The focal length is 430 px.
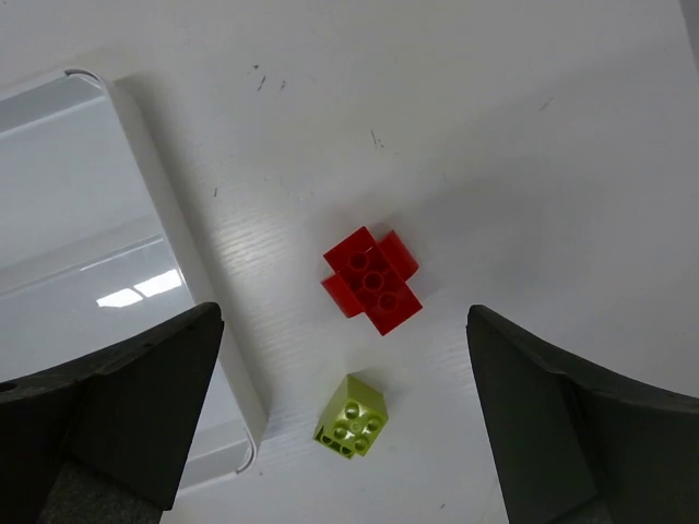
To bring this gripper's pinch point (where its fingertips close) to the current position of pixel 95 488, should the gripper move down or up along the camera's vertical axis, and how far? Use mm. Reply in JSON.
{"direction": "down", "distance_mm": 25}

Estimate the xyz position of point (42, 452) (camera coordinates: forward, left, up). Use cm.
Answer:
(6.8, 5.1, -3.1)

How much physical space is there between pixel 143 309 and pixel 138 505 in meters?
0.225

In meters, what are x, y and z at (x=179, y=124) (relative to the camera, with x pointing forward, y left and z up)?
(0.289, 0.122, 0.091)

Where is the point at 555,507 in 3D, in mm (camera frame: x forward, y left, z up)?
(83, -38, -49)

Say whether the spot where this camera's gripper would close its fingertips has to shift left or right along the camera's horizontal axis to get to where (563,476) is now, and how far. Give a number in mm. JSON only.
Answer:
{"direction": "right", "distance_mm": 44}

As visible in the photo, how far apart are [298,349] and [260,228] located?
9.1 cm

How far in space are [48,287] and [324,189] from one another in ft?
0.664

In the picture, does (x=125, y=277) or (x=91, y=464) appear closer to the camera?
(x=91, y=464)

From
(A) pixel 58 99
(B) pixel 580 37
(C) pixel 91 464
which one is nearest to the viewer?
(C) pixel 91 464

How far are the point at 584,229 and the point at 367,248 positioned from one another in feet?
0.542

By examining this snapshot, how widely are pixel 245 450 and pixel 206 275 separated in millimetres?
124

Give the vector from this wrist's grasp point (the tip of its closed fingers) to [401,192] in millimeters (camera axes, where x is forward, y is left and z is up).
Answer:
(151, -35, 65)

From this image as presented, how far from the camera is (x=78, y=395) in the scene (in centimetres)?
7.6

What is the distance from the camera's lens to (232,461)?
0.290 metres

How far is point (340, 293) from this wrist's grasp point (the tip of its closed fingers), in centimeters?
14.0

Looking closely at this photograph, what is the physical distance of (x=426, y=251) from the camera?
30.5 centimetres

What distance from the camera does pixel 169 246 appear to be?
265 mm

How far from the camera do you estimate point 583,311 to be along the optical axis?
1.034 ft

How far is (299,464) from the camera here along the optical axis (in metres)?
0.318

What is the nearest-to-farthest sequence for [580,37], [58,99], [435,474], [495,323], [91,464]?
1. [91,464]
2. [495,323]
3. [58,99]
4. [580,37]
5. [435,474]

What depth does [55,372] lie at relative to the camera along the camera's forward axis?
8.8 cm

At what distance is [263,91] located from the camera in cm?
28.9

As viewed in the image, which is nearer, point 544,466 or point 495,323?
point 544,466

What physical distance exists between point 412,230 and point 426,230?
0.033ft

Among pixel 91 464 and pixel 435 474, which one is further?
pixel 435 474

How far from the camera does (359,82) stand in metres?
0.291
